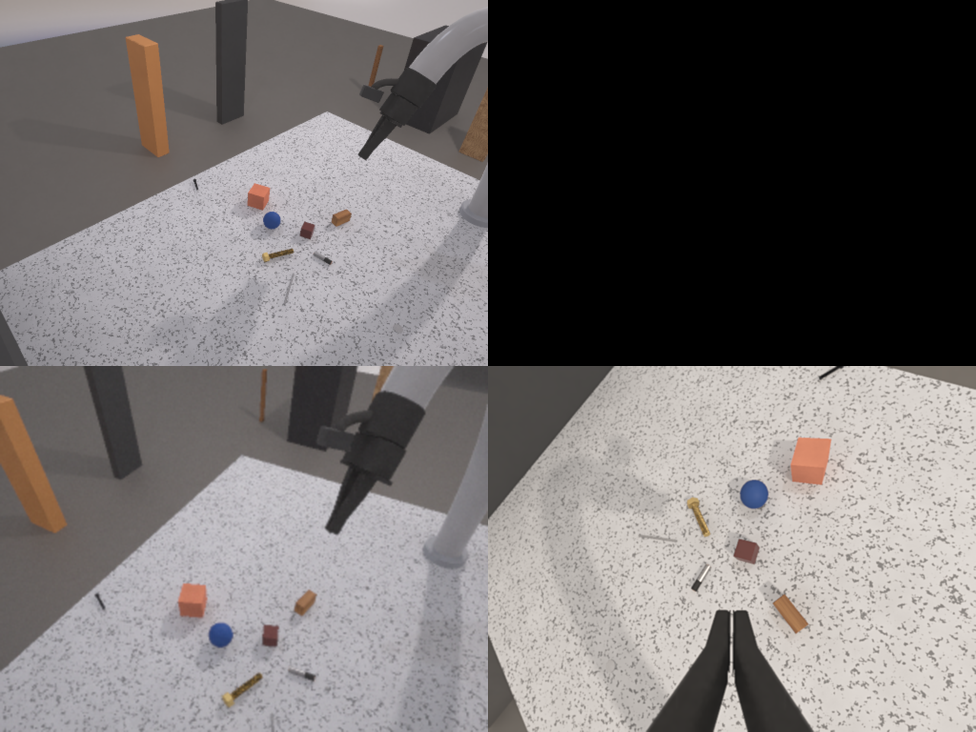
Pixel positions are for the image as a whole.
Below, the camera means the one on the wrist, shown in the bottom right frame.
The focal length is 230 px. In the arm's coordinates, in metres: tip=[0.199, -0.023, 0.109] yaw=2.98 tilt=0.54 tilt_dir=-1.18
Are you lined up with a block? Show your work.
Block: at (790, 614)
Where the gripper would land: (777, 617)
Offset right in the image ≈ 0.018 m
Offset up in the image ≈ 0.004 m
Image right, in the arm's axes = (cos(yaw), sin(yaw)) = (cos(2.98), sin(2.98)) = (-0.987, 0.161)
Image up, in the arm's axes = (-sin(yaw), cos(yaw)) = (-0.161, -0.987)
Move = offset right × image right + offset up × image up = 0.018 × (-0.987, 0.161) + 0.004 × (-0.161, -0.987) = (-0.018, -0.001) m
Goal = tip + move = (0.199, -0.023) + (-0.018, -0.001) = (0.181, -0.024) m
Distance to move = √((-0.018)² + (-0.001)²) = 0.018 m
Lined up (within 0.02 m)? 0.018 < 0.02, so yes
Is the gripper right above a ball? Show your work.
Ball: at (754, 494)
Where the gripper would land: (777, 617)
Offset right in the image ≈ -0.022 m
Offset up in the image ≈ 0.166 m
Image right, in the arm's axes = (cos(yaw), sin(yaw)) = (cos(2.98), sin(2.98)) = (-0.987, 0.161)
Image up, in the arm's axes = (-sin(yaw), cos(yaw)) = (-0.161, -0.987)
Move = offset right × image right + offset up × image up = -0.022 × (-0.987, 0.161) + 0.166 × (-0.161, -0.987) = (-0.005, -0.167) m
Goal = tip + move = (0.199, -0.023) + (-0.005, -0.167) = (0.194, -0.190) m
Distance to move = √((-0.005)² + (-0.167)²) = 0.167 m
Lined up (within 0.02 m)? 0.167 ≥ 0.02, so no
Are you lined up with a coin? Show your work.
Coin: at (610, 666)
Where the gripper would land: (777, 617)
Offset right in the image ≈ -0.266 m
Offset up in the image ≈ -0.080 m
Image right, in the arm's axes = (cos(yaw), sin(yaw)) = (cos(2.98), sin(2.98)) = (-0.987, 0.161)
Image up, in the arm's axes = (-sin(yaw), cos(yaw)) = (-0.161, -0.987)
Move = offset right × image right + offset up × image up = -0.266 × (-0.987, 0.161) + (-0.080) × (-0.161, -0.987) = (0.275, 0.036) m
Goal = tip + move = (0.199, -0.023) + (0.275, 0.036) = (0.474, 0.013) m
Distance to move = √(0.275² + 0.036²) = 0.277 m
Lined up (within 0.02 m)? 0.277 ≥ 0.02, so no
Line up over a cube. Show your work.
Cube: at (746, 551)
Where the gripper would land: (777, 617)
Offset right in the image ≈ -0.036 m
Offset up in the image ≈ 0.086 m
Image right, in the arm's axes = (cos(yaw), sin(yaw)) = (cos(2.98), sin(2.98)) = (-0.987, 0.161)
Image up, in the arm's axes = (-sin(yaw), cos(yaw)) = (-0.161, -0.987)
Move = offset right × image right + offset up × image up = -0.036 × (-0.987, 0.161) + 0.086 × (-0.161, -0.987) = (0.022, -0.091) m
Goal = tip + move = (0.199, -0.023) + (0.022, -0.091) = (0.221, -0.114) m
Distance to move = √(0.022² + (-0.091)²) = 0.094 m
Lined up to begin with (within 0.02 m)? 0.094 ≥ 0.02, so no
